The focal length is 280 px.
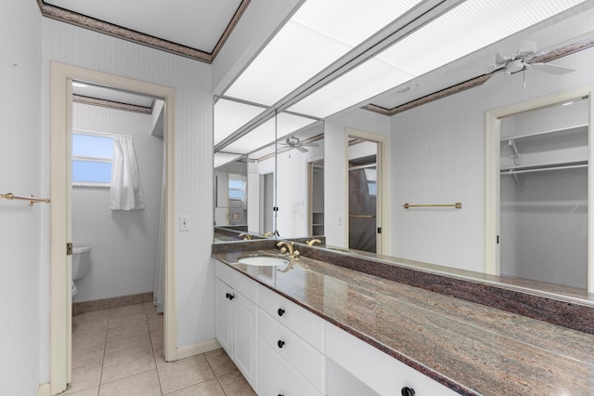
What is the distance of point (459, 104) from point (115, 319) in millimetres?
3465

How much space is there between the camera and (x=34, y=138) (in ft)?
5.30

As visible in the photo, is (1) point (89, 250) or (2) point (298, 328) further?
(1) point (89, 250)

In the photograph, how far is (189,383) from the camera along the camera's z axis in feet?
6.07

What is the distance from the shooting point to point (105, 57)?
1.95 m

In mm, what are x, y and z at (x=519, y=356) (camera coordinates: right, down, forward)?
(567, 403, 720)

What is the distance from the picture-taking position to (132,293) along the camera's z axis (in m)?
3.34

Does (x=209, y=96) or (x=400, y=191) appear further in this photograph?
(x=209, y=96)

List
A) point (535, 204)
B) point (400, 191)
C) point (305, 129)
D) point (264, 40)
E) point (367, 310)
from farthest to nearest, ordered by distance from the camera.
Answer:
1. point (305, 129)
2. point (264, 40)
3. point (400, 191)
4. point (367, 310)
5. point (535, 204)

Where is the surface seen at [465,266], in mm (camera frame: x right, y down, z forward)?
(658, 266, 1104)

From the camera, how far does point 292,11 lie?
4.35 feet

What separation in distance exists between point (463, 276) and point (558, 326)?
297 millimetres

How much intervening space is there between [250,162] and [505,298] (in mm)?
2042

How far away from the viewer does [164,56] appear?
2145 millimetres

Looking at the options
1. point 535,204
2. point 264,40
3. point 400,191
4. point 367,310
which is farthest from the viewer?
point 264,40

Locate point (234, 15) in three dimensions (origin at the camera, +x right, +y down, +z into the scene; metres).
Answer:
(-0.40, -1.17, 1.81)

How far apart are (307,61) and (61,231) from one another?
189cm

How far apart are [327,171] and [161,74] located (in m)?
1.48

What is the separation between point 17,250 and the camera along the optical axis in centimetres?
134

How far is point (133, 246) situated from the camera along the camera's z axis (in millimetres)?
3377

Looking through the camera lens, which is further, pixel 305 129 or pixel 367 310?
pixel 305 129

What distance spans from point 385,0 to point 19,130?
1815mm

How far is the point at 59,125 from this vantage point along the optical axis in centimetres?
180
